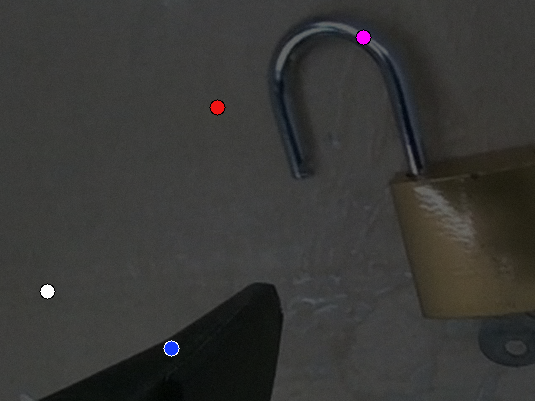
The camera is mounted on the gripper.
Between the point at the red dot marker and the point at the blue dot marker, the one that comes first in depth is the point at the blue dot marker.
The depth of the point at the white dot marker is 9.7 inches.
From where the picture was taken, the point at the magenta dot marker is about 7.1 inches away.
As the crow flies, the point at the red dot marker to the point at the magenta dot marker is 1.8 inches.
